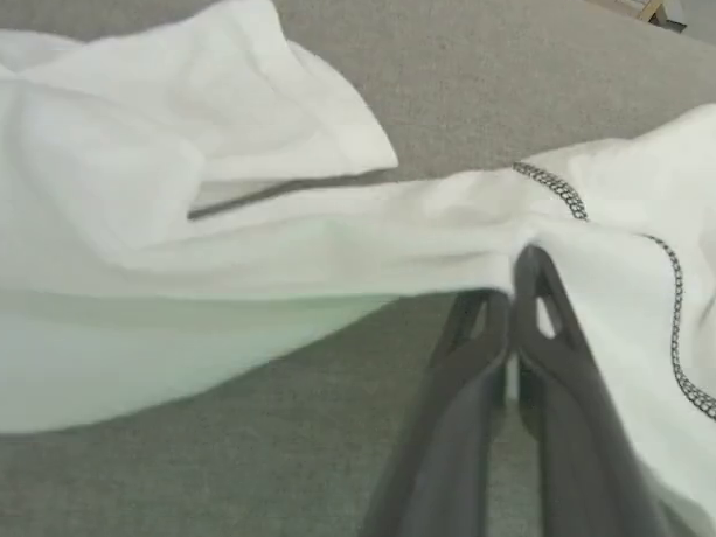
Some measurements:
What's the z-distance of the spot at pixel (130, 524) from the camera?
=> 15.0 cm
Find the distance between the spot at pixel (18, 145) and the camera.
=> 16.6 cm
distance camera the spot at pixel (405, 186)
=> 18.9 cm
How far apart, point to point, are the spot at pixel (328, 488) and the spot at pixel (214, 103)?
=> 12.6 cm
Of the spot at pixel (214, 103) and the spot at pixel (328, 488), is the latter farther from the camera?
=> no
